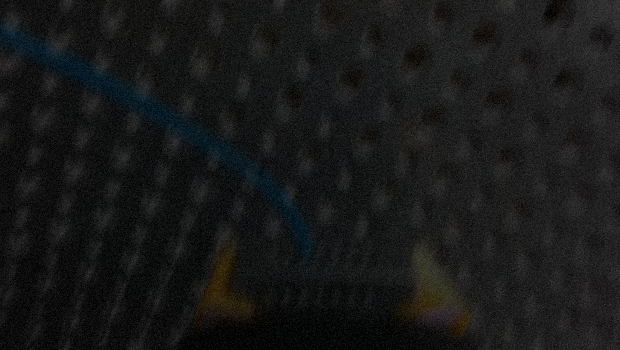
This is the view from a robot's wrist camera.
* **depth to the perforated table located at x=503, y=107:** 0.16 metres
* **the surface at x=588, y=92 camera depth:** 0.15 metres
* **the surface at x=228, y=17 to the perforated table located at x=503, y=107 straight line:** 0.09 metres
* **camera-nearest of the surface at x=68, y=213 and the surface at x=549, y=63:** the surface at x=549, y=63
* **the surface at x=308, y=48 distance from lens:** 0.15 metres
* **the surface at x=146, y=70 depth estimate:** 0.17 metres
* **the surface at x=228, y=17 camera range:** 0.16 metres
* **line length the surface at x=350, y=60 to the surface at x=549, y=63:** 0.06 metres
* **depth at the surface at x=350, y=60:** 0.16 metres
